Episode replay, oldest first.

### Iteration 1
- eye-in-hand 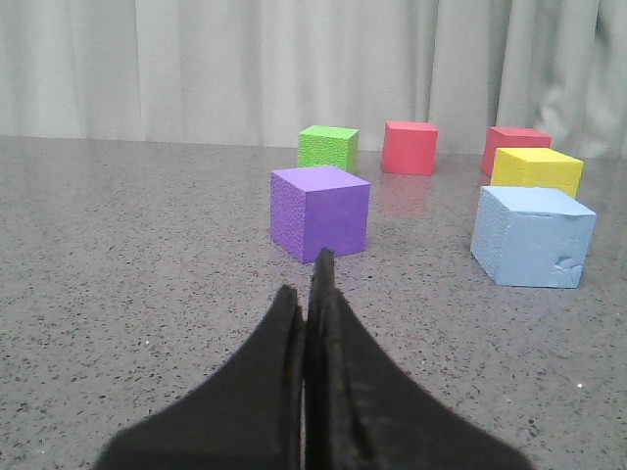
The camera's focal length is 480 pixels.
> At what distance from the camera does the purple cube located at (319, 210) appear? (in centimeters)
36.2
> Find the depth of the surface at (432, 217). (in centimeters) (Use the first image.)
48.4

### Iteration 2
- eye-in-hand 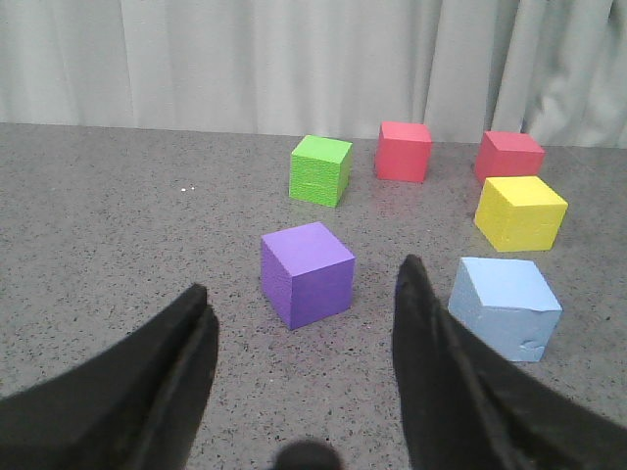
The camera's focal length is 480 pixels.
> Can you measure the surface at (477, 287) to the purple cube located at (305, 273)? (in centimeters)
13.4
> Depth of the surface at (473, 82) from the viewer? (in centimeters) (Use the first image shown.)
73.1
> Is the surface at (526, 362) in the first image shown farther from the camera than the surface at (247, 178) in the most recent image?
No.
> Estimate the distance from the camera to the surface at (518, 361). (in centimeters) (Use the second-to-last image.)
27.1
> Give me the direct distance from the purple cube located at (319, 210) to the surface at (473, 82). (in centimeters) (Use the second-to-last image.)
48.0
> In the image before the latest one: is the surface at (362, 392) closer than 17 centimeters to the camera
Yes.
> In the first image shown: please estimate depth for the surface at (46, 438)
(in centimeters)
20.5
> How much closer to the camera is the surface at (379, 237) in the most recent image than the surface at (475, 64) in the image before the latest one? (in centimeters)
19.3
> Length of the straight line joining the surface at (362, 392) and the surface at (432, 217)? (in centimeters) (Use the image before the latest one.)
43.1
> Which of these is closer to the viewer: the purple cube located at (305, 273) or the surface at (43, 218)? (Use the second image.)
purple cube located at (305, 273)
